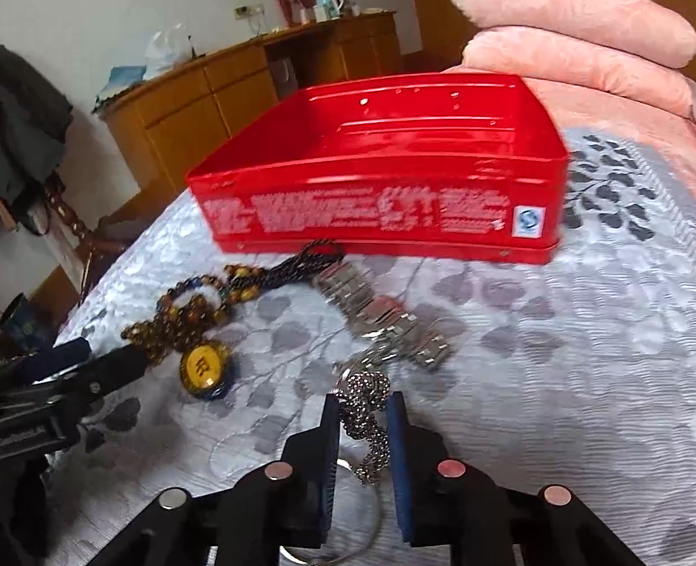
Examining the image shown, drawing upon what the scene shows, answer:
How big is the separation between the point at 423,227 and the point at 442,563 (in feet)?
0.549

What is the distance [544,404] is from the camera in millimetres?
126

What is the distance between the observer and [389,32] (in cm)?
225.6

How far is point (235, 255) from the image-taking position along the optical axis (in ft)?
0.857

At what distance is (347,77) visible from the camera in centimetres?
208.7

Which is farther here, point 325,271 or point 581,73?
point 581,73

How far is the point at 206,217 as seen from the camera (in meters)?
0.241

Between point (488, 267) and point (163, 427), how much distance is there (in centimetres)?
20.6

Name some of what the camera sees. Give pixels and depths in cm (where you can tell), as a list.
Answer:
- silver chain [363,410]
- dark bead string [305,262]
- red box [379,176]: 17.9 cm
- key ring [356,518]
- metal watchband [392,318]: 16.9 cm

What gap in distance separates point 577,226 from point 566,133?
18.9cm

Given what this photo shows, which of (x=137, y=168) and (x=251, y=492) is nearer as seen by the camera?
(x=251, y=492)

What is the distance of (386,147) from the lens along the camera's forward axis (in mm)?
346

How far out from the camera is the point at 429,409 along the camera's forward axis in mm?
140

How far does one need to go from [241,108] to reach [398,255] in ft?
5.625

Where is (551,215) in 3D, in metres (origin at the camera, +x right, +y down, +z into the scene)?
(0.108, -0.038, 0.162)

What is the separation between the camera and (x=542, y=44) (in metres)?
0.612

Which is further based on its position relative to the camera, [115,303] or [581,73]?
[581,73]

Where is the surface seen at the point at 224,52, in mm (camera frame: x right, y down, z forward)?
(-611, -1144, 1367)
